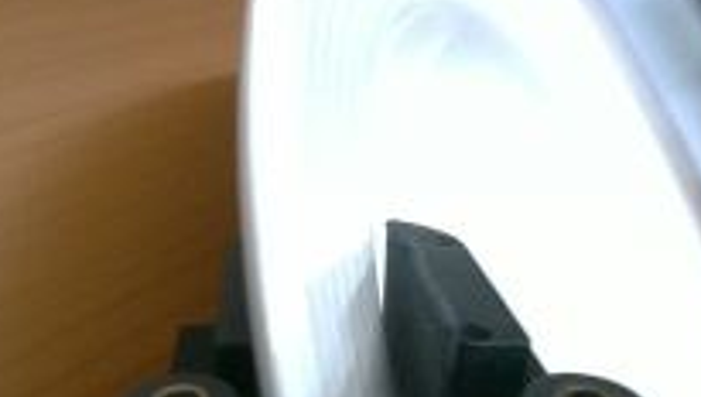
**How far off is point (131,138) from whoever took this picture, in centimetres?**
14 centimetres

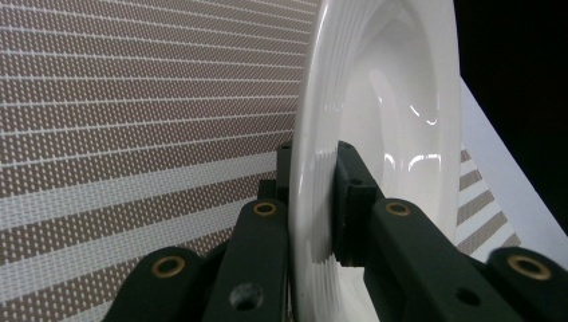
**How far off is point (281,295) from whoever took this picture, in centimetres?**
5 centimetres

